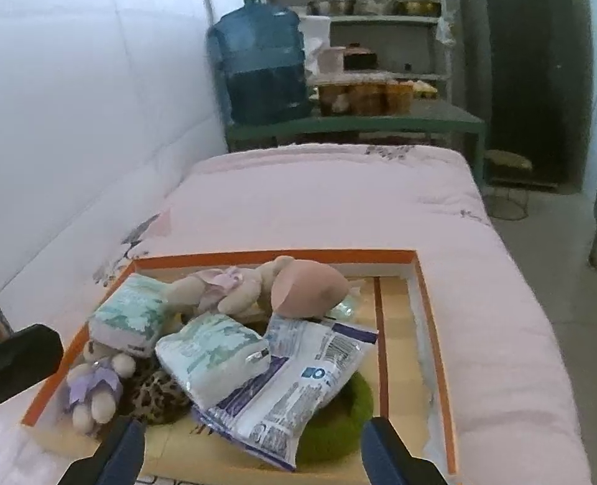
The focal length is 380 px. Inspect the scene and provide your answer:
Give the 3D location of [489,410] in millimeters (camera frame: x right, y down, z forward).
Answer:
(140, 111, 230)

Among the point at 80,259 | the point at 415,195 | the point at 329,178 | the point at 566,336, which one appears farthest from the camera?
the point at 566,336

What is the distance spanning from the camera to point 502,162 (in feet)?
5.308

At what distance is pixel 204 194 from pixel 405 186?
1.081 feet

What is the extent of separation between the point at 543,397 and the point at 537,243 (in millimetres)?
1516

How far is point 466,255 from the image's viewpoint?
1.345 feet

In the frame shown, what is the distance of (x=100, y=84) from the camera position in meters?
0.522

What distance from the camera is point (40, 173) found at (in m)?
0.391

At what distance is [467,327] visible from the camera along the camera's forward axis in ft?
1.009

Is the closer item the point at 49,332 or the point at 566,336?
the point at 49,332

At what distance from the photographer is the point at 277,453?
18.0cm

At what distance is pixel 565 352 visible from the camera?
3.013 feet

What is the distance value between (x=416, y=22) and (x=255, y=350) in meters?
2.284

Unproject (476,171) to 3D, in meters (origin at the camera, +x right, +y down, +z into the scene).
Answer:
(0.596, -0.261, 1.183)

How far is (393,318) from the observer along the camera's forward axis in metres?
0.319

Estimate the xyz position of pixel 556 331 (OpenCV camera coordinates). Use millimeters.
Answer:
(833, 230, 1000)

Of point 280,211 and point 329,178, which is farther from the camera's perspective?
point 329,178

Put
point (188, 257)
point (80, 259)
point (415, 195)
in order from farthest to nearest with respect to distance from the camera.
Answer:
point (415, 195) > point (80, 259) > point (188, 257)

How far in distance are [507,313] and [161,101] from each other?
2.397ft

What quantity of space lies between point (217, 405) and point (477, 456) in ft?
0.565

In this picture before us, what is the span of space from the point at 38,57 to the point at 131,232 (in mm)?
329

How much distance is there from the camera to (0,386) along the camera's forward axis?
3.33 inches
